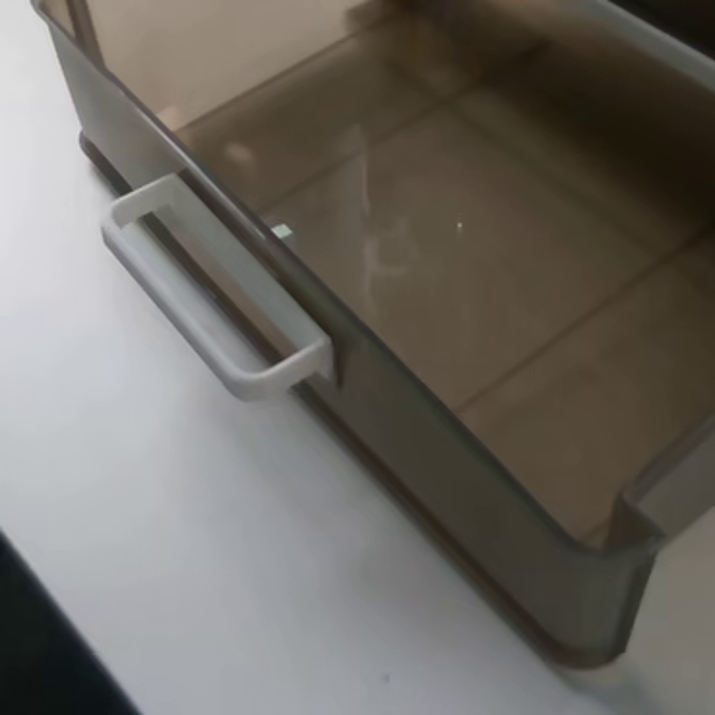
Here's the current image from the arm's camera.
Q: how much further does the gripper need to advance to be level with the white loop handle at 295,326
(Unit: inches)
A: About 10.3 inches along the axis.
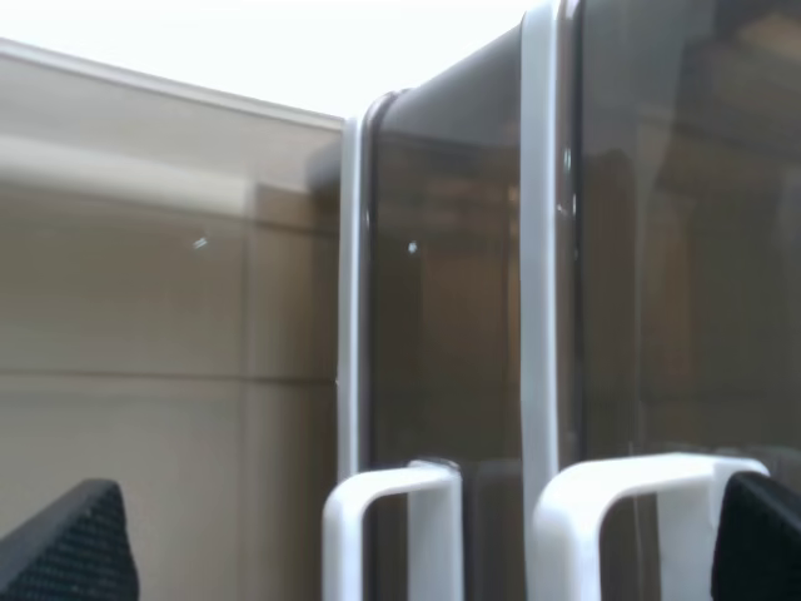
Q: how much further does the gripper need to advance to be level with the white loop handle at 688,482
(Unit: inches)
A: About 0.6 inches along the axis.
